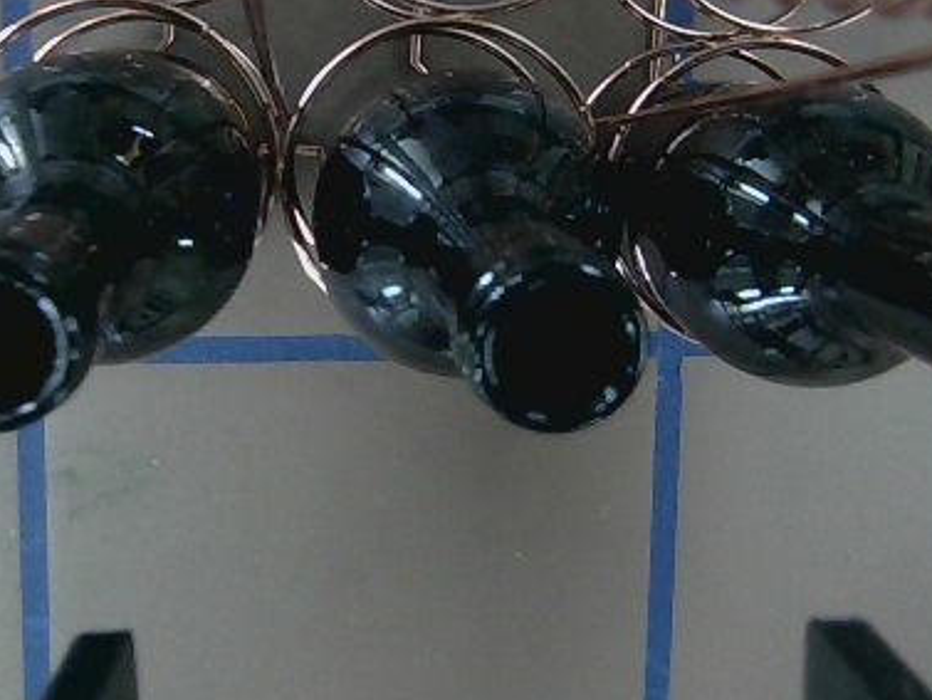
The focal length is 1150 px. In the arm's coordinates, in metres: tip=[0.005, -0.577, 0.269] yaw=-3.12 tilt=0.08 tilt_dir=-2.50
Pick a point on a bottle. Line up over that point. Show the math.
Bottle: pixel (80, 263)
Spot straight below the gripper: (366, 344)
Gap right in the image ≈ -0.055 m
Gap up in the image ≈ 0.053 m
Image right, in the arm's axes = (cos(yaw), sin(yaw)) = (cos(-3.12), sin(-3.12)) = (-1.000, -0.022)
Image up, in the arm's axes = (-sin(yaw), cos(yaw)) = (0.022, -1.000)
Move = gap right * image right + gap up * image up = -0.055 * (-1.000, -0.022) + 0.053 * (0.022, -1.000) = (0.056, -0.052) m
Target = tip + move = (0.005, -0.577) + (0.056, -0.052) = (0.061, -0.629) m
Length of the move = sqrt(0.056^2 + (-0.052)^2) = 0.076 m
Lined up to begin with (within 0.02 m)? 0.076 >= 0.02, so no
